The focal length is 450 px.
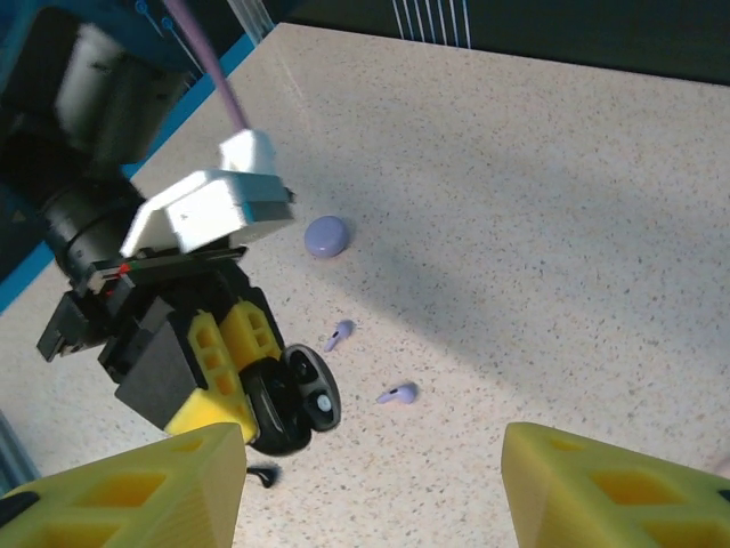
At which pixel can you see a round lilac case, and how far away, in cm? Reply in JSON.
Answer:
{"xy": [326, 238], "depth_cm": 47.6}

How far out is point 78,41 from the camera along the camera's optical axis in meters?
0.198

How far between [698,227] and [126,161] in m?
0.436

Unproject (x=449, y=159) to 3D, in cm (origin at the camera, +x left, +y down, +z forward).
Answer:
(-9.4, -13.4, 50.2)

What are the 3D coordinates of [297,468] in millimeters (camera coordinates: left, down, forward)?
(60, 164, 385)

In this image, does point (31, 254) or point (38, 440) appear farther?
point (31, 254)

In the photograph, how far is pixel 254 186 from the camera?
19.3cm

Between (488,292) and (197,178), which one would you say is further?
(488,292)

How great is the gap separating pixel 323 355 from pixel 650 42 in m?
0.456

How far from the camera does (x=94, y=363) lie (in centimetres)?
52.1

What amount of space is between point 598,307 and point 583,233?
76 millimetres

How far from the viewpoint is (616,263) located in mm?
385

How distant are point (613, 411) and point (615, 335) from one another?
6.2 centimetres

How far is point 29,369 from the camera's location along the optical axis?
21.70 inches

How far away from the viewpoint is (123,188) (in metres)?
0.247

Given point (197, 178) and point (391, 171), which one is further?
point (391, 171)

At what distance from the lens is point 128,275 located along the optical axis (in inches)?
7.70

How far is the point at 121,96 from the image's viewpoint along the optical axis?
0.210 metres
